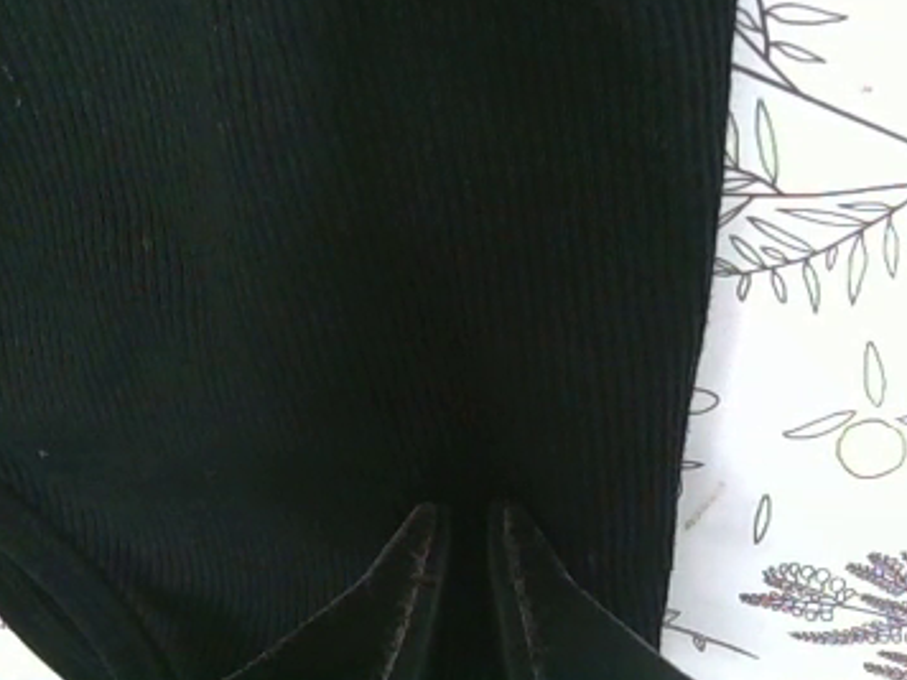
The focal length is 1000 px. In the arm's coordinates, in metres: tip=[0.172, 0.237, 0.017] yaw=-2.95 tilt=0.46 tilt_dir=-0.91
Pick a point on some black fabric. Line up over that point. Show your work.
Black fabric: at (202, 164)
Where the gripper would land: (468, 526)
Gap right in the picture ≈ -0.036 m
Gap up in the picture ≈ 0.053 m
Picture right, in the arm's axes = (cos(yaw), sin(yaw)) = (cos(-2.95), sin(-2.95)) = (-0.982, -0.190)
Picture up, in the arm's axes = (-sin(yaw), cos(yaw)) = (0.190, -0.982)
Move = gap right × picture right + gap up × picture up = -0.036 × (-0.982, -0.190) + 0.053 × (0.190, -0.982) = (0.045, -0.045) m
Goal = tip + move = (0.172, 0.237) + (0.045, -0.045) = (0.217, 0.192) m
Distance to move = √(0.045² + (-0.045)²) = 0.064 m
Already lined up (within 0.02 m)? 0.064 ≥ 0.02, so no
